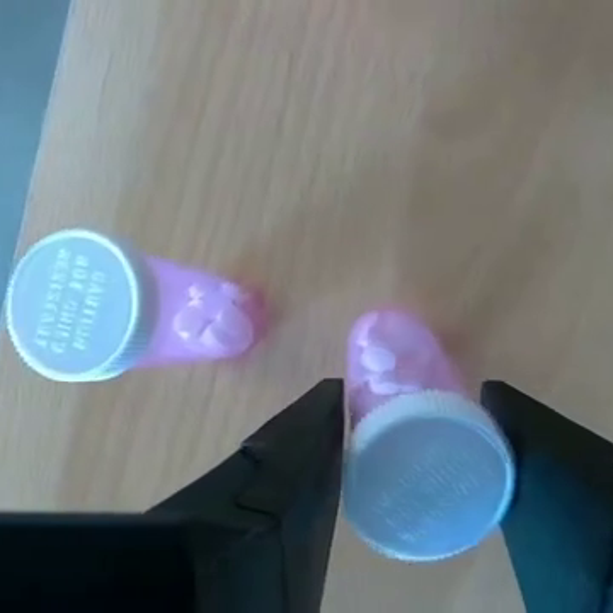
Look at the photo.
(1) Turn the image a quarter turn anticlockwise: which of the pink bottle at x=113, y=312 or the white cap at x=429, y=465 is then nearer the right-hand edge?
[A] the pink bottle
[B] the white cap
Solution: B
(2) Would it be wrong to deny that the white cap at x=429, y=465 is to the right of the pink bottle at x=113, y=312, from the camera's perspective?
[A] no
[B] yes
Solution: B
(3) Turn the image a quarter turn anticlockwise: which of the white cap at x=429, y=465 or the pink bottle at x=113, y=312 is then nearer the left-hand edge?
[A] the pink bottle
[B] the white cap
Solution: A
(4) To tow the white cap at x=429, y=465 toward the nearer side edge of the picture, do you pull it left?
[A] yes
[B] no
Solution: B
